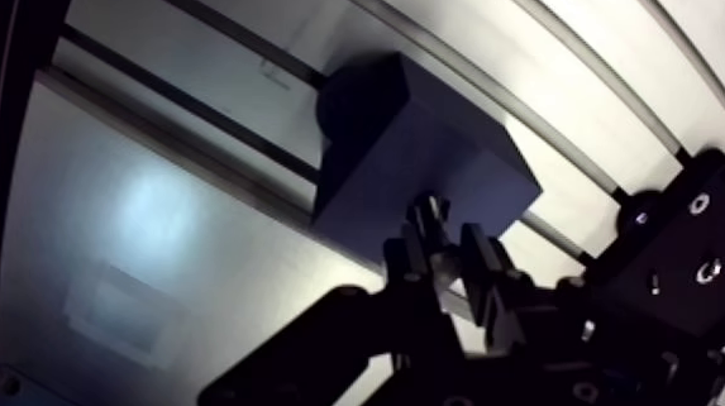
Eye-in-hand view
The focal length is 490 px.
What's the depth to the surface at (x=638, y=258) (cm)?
Approximately 28.8 centimeters.
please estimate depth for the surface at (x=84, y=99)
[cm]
The depth is 24.4 centimeters.
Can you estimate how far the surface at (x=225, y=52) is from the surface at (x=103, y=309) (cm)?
Roughly 22.3 centimeters in a straight line.
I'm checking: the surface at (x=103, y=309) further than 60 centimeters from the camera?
no
